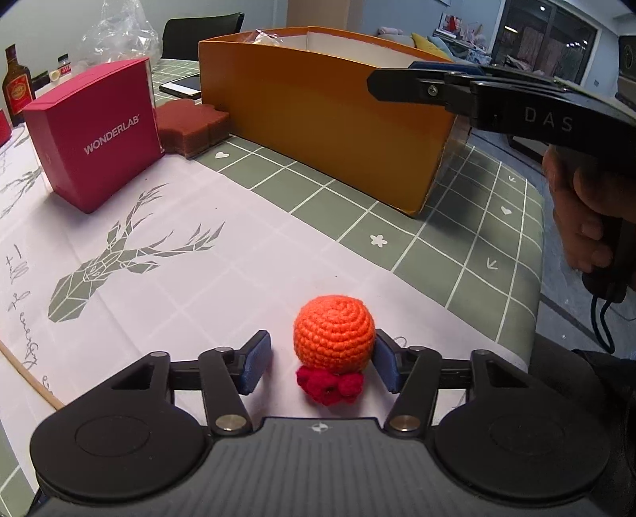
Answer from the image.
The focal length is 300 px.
Question: Which fits the blank to make this true, closer to or farther from: 'the phone is ___ the camera than the orange crocheted ball'?
[A] closer to
[B] farther from
Answer: B

Question: Would light from a torch held at the brown sponge have to travel left or right across the picture to reach the orange crocheted ball?
[A] right
[B] left
Answer: A

Question: Which side should I shove the phone from, right or left, so it slides out of the frame across the more distant side edge?
[A] left
[B] right
Answer: A

Question: If a finger tracing straight across the picture must touch the orange crocheted ball before the phone, does it start from the right or left?
[A] right
[B] left
Answer: A

Question: To make the phone as far from the camera as the orange crocheted ball, which way would the phone need to move, away from the camera or toward the camera?
[A] toward the camera
[B] away from the camera
Answer: A

Question: As a diptych made by cutting this image in two, which panel shows the brown sponge, left or right?
[A] right
[B] left
Answer: B

